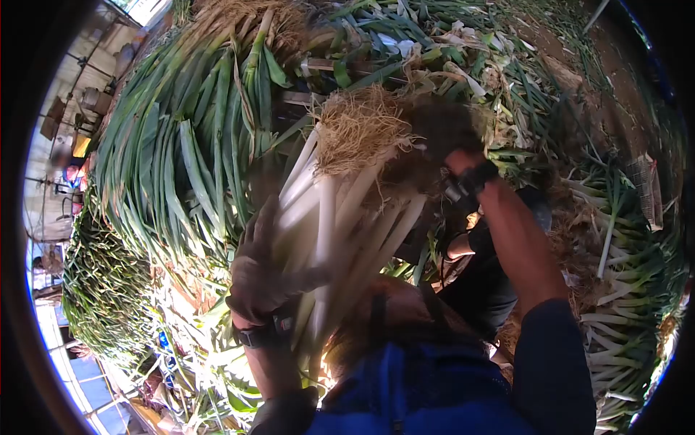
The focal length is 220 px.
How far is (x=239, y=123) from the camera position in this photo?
0.477m

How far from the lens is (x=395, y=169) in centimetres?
29.9

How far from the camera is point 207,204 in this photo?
1.509 feet

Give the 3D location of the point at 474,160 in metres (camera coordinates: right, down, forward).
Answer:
(0.144, -0.078, 0.253)

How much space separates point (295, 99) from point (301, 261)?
533 millimetres

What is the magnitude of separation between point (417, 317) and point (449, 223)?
43.1cm

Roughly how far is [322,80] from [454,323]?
90.0 cm

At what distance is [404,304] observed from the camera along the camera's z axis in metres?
0.450

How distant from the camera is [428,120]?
0.269 meters

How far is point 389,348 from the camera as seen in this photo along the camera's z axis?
0.805 feet

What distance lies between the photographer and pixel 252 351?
0.783ft

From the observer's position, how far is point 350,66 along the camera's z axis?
0.583 meters

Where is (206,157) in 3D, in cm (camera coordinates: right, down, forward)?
(-40.2, -16.2, 45.3)

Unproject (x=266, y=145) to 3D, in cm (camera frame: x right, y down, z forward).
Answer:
(-26.9, -21.1, 55.6)

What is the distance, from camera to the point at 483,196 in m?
0.255
